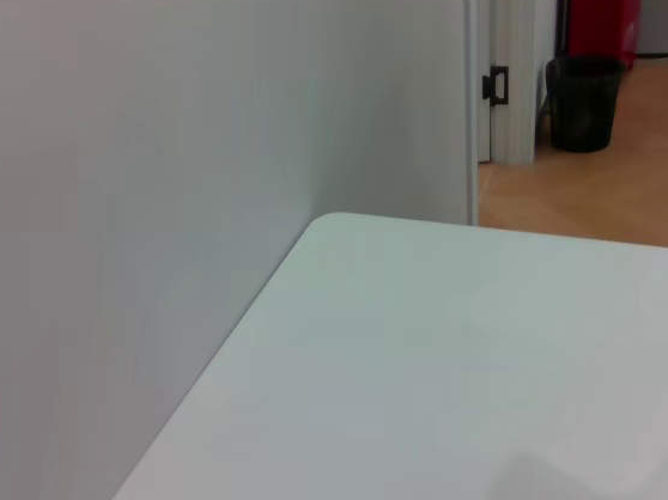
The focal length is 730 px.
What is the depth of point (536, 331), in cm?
56.0
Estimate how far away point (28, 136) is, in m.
0.387
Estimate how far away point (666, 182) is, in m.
2.413
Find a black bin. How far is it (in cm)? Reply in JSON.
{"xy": [582, 102], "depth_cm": 256.0}
